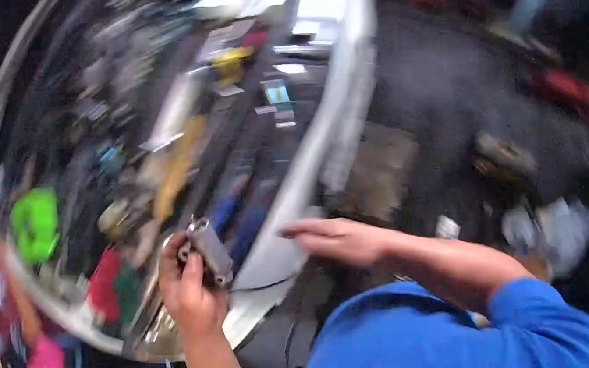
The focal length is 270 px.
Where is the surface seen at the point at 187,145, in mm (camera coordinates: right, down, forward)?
(-205, -77, 483)

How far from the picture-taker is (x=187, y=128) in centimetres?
48.4

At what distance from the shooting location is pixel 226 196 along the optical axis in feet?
1.669

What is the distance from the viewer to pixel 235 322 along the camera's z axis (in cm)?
59.1

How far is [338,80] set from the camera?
635 millimetres

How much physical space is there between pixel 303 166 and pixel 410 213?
775 millimetres

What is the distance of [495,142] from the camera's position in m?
1.102

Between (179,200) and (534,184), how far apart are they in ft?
4.942

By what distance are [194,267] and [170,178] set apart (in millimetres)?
248

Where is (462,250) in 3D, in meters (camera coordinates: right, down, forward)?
(0.220, 0.085, 0.299)

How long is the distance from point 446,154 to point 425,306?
1.129 metres

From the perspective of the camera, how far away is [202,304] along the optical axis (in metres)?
0.273

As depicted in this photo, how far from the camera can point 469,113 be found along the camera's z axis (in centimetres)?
117.0

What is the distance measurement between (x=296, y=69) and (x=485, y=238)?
1218 millimetres

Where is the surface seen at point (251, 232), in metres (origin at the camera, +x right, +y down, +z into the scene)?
(-0.090, 0.099, 0.553)

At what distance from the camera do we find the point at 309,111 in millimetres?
595

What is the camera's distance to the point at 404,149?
120.0 centimetres
